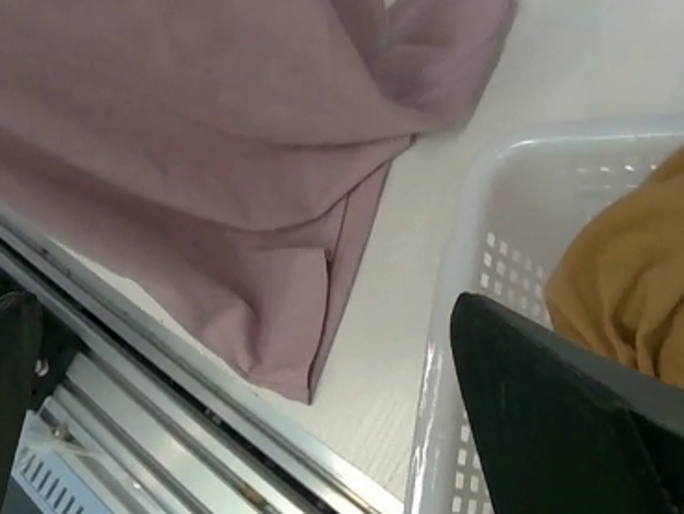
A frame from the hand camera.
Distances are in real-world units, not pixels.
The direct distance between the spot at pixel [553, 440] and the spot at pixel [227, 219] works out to 37 cm.
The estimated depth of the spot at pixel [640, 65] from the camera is 45 cm.
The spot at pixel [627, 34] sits 46 cm from the camera.
